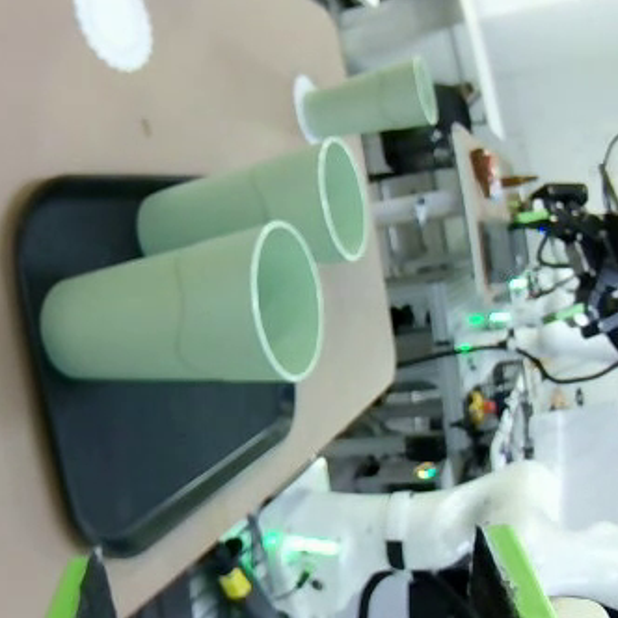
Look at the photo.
Operator: Which side edge of the frame is the black tray at (144, 451) farthest from: right or left?
Robot: right
Operator: Which side of the frame should the arm head for if it wants to avoid the black tray at (144, 451): right or left?
Robot: right
